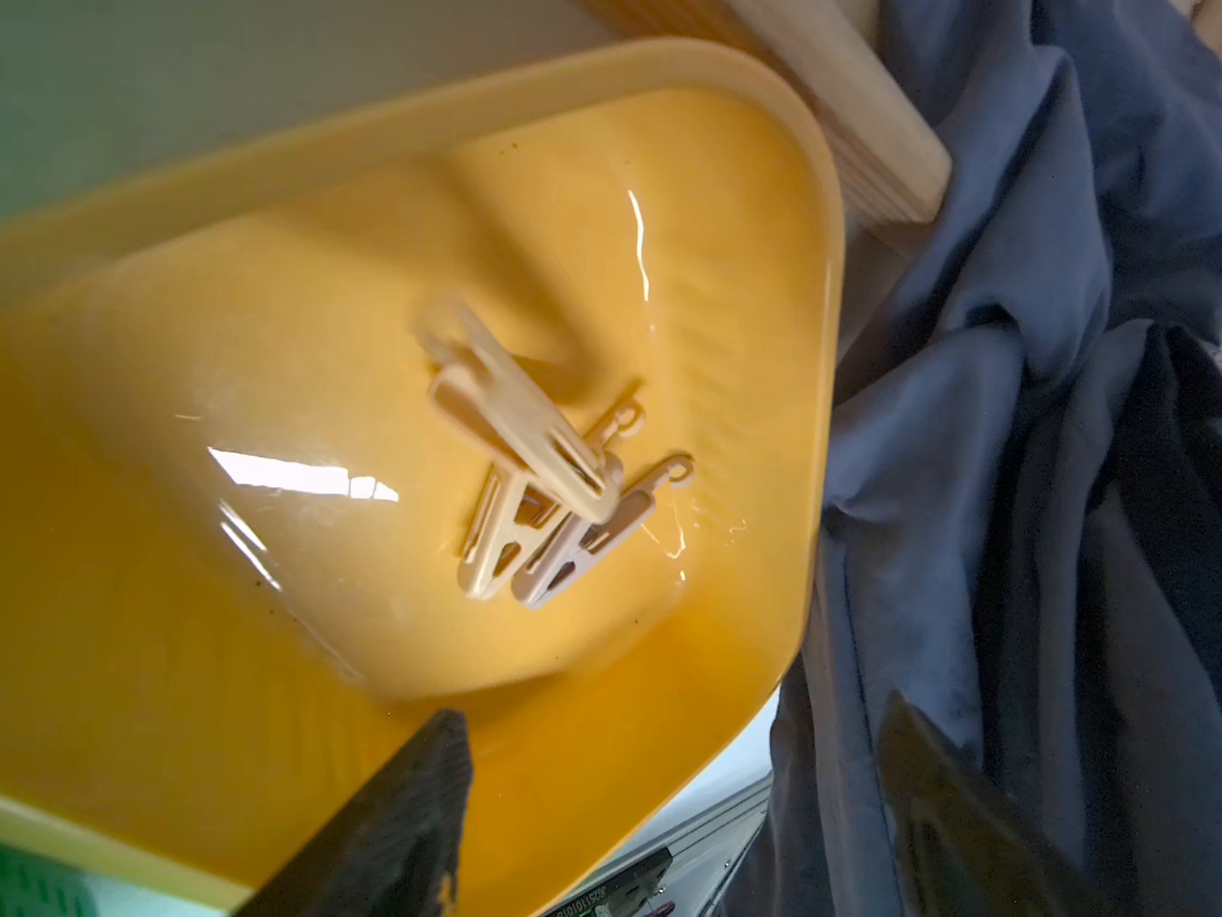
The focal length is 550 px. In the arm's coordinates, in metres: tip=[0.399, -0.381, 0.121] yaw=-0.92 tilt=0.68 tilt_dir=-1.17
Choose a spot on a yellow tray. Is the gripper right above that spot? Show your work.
Yellow tray: at (142, 729)
Where the gripper would land: (477, 456)
Error right in the image ≈ -0.075 m
Error up in the image ≈ -0.002 m
Image right, in the arm's axes = (cos(yaw), sin(yaw)) = (cos(-0.92), sin(-0.92)) = (0.606, -0.796)
Image up, in the arm's axes = (-sin(yaw), cos(yaw)) = (0.796, 0.606)
Move = error right × image right + error up × image up = -0.075 × (0.606, -0.796) + (-0.002) × (0.796, 0.606) = (-0.047, 0.058) m
Target = tip + move = (0.399, -0.381) + (-0.047, 0.058) = (0.352, -0.323) m
Distance to move = √((-0.047)² + 0.058²) = 0.075 m
Lined up (within 0.02 m)? 0.075 ≥ 0.02, so no
